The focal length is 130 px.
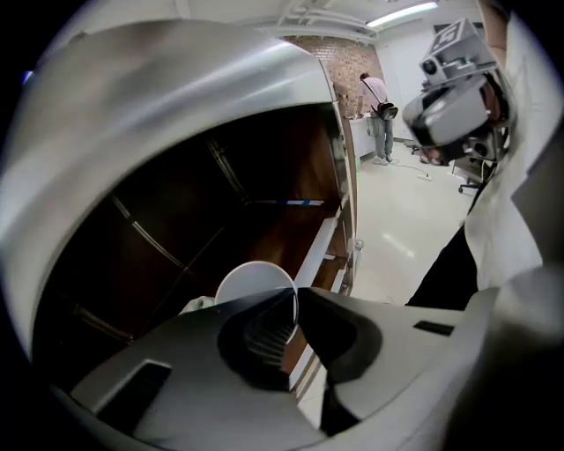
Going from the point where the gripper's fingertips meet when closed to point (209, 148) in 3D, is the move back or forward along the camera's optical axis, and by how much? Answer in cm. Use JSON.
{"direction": "forward", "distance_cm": 28.5}

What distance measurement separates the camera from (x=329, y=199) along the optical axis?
0.351m

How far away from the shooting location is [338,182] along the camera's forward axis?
30.2cm

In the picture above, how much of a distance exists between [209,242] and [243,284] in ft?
1.275

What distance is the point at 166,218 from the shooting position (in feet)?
1.022

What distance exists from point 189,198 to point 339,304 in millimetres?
476

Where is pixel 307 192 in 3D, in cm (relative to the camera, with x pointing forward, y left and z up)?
(37.6, -5.3, 8.6)

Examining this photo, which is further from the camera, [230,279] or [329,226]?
[329,226]

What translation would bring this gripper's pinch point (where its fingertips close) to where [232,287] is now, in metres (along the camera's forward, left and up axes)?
(0.007, 0.063, -0.011)

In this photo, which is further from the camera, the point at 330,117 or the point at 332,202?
the point at 332,202

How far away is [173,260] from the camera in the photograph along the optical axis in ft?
1.073

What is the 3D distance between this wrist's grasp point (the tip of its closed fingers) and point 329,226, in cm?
19.2

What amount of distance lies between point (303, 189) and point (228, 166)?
308 millimetres

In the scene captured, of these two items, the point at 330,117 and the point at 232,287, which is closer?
the point at 232,287

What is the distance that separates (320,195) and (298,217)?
0.087 meters

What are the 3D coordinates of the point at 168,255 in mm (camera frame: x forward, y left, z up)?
(317, 364, -100)

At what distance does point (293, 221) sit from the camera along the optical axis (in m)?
0.346

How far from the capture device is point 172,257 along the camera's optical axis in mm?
325

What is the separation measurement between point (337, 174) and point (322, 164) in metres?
0.044

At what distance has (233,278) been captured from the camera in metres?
0.117

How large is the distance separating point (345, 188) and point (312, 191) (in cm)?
9.3

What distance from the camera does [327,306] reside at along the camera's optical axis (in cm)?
7.3

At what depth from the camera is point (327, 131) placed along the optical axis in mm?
229

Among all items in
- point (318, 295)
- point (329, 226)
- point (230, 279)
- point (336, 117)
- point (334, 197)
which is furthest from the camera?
point (334, 197)

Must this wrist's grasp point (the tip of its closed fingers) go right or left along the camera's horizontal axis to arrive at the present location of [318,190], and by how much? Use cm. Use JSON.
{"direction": "right", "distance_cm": 7.3}

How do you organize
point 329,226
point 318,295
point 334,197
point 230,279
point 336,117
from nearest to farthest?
point 318,295 → point 230,279 → point 336,117 → point 329,226 → point 334,197

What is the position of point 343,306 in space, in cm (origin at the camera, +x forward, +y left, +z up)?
(6.7, -3.2, -4.9)
